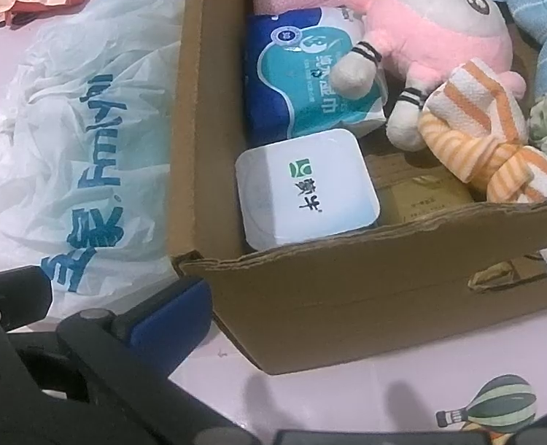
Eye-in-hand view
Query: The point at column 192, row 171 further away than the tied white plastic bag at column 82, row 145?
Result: no
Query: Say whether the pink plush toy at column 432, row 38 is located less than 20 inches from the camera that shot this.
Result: yes
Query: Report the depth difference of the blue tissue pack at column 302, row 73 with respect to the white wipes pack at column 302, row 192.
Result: From the camera, the blue tissue pack at column 302, row 73 is more distant than the white wipes pack at column 302, row 192 by 2.7 inches.
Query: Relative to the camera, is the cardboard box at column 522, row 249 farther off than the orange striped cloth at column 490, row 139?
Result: no
